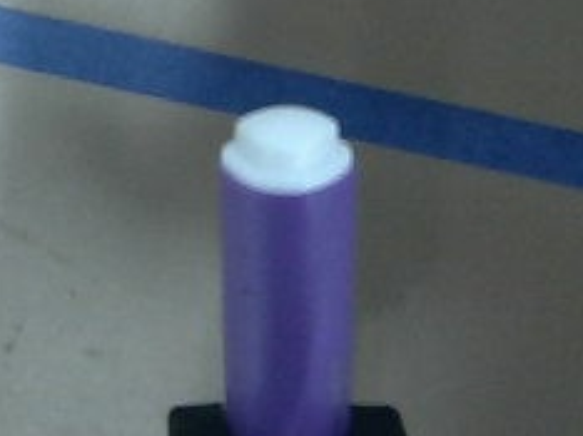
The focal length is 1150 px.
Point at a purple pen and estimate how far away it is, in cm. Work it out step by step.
Pixel: (290, 190)
Edge pixels: (227, 382), (350, 382)
Span in pixels = 350 - 227 = 123 px
True span ≈ 1.6 cm
Distance from the camera = focal length * true span / span in pixels = 1150 * 1.6 / 123 = 15.0 cm
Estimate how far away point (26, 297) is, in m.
0.206
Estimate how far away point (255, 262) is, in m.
0.141
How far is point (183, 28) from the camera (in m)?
0.196
